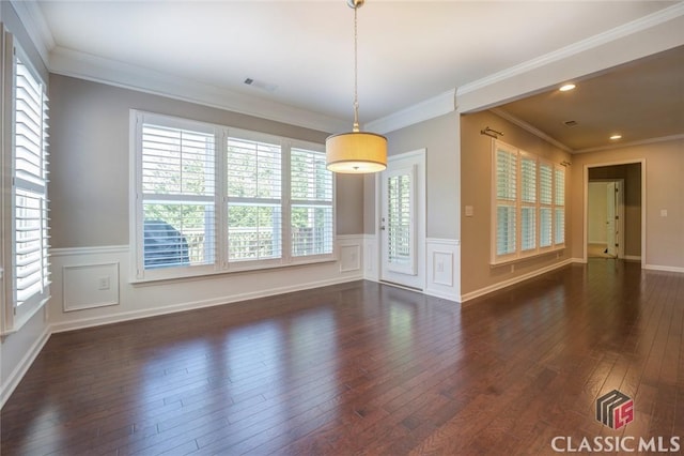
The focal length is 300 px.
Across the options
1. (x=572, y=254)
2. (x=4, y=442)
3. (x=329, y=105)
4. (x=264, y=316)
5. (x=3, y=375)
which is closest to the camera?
(x=4, y=442)

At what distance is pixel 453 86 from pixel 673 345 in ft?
11.3

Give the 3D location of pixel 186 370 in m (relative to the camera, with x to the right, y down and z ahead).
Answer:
(-1.20, 1.10, 2.33)

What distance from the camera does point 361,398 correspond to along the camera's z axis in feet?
6.41

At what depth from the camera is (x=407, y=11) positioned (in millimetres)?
2461

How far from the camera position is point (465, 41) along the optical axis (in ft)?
9.45

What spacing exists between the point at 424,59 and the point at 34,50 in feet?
11.8

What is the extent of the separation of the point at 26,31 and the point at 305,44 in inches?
88.8

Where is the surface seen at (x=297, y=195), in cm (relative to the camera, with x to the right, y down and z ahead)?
(-69, -51, 472)

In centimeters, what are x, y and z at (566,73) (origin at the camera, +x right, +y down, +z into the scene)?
(224, -154, 302)

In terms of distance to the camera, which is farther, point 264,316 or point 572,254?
point 572,254

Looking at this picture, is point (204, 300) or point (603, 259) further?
point (603, 259)

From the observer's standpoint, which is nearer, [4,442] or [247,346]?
[4,442]

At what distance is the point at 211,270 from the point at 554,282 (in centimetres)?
558

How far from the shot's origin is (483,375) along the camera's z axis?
2230 mm

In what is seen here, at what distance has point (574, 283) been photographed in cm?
516

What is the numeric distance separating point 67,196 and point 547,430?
442 cm

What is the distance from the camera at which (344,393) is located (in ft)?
6.61

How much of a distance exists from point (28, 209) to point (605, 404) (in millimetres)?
4324

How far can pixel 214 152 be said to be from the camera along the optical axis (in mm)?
3930

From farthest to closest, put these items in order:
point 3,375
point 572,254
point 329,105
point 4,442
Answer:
point 572,254 > point 329,105 > point 3,375 > point 4,442

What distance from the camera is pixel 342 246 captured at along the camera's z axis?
534cm

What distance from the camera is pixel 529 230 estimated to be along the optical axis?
18.3 ft
